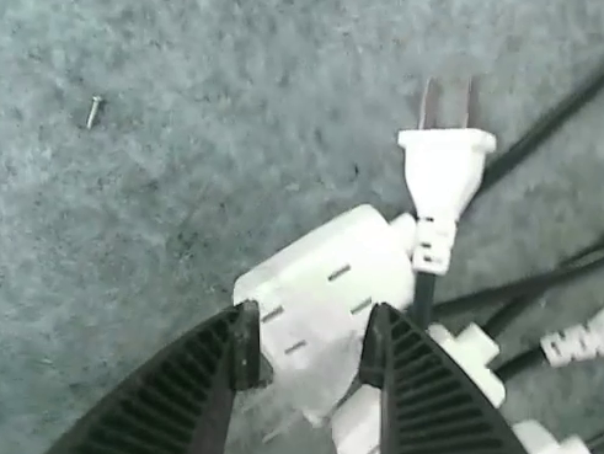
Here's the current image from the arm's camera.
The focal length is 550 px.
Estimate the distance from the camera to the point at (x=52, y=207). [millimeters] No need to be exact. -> Approx. 157 millimeters.
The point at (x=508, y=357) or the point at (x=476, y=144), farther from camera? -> The point at (x=508, y=357).
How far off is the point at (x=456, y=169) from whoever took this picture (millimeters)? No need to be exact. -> Approx. 145 millimeters.
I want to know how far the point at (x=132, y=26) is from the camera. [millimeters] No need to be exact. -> Approx. 146 millimeters.
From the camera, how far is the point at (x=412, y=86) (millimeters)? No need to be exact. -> Approx. 152 millimeters.
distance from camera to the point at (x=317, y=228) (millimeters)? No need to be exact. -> Approx. 155 millimeters.
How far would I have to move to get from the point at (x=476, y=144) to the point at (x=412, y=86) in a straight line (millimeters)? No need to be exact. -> Approx. 24 millimeters.
